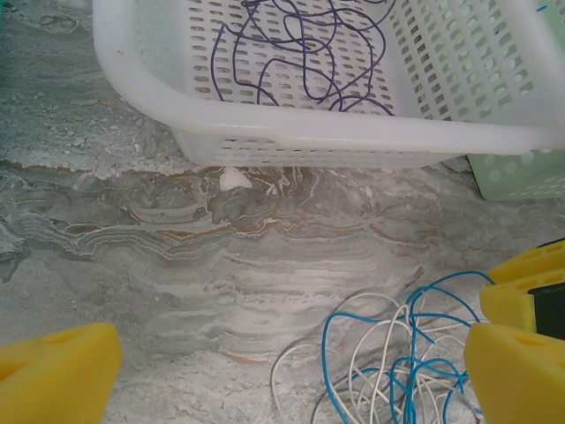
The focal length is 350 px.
Of the white basket @ (291, 132) and the point at (393, 268), the one sitting further away is the point at (393, 268).
The camera sees the marbled table @ (177, 265) at a depth of 0.202 m.
For the point at (265, 14) versus the point at (227, 306), closer to the camera is the point at (227, 306).
Comparing how far the point at (356, 195) and the point at (44, 243) are from the camera, the nearer is the point at (44, 243).
The point at (212, 359) appears at a camera distance of 0.190 m.
In camera coordinates, the point at (175, 270) has a depth of 0.201 m.
The direct distance between the marbled table @ (177, 265) and the white basket @ (291, 132) works out to 0.114 m.
